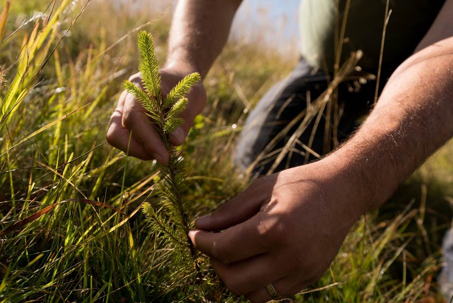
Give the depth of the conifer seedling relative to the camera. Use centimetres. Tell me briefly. Estimated at 41.3cm.
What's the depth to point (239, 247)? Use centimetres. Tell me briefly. 42.0cm from the camera.
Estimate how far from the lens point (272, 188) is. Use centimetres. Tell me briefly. About 44.3cm.
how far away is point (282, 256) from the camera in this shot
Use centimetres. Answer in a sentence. The depth is 41.9cm.
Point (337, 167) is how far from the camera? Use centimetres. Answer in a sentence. The depth is 45.3cm.
